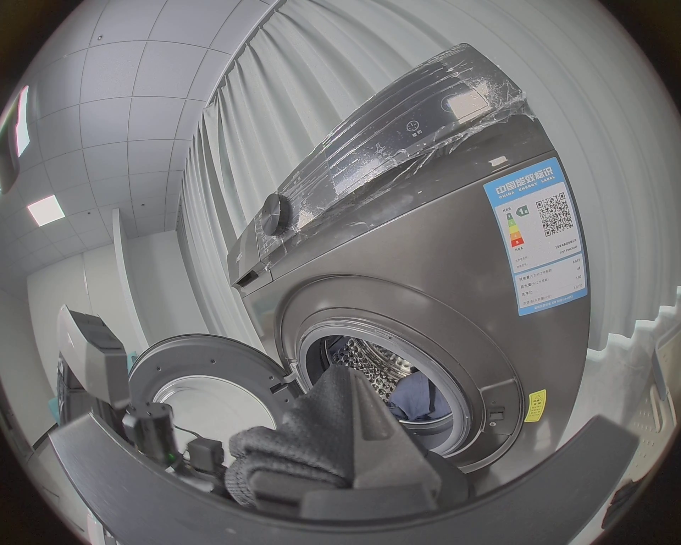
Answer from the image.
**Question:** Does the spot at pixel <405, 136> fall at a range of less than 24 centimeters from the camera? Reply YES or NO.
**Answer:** YES

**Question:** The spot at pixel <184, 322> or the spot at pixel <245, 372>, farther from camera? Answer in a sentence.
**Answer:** Between the spot at pixel <184, 322> and the spot at pixel <245, 372>, the greater distance from the camera belongs to the spot at pixel <184, 322>.

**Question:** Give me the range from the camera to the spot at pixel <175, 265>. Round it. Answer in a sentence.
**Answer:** The spot at pixel <175, 265> lies at roughly 307 centimeters from the camera.

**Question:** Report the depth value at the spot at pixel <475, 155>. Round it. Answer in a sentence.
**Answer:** The range from the camera to the spot at pixel <475, 155> is 10 centimeters.

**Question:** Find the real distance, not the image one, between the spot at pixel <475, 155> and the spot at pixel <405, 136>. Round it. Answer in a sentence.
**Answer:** In the real scene, the spot at pixel <475, 155> and the spot at pixel <405, 136> are separated by 6 centimeters, point to point.

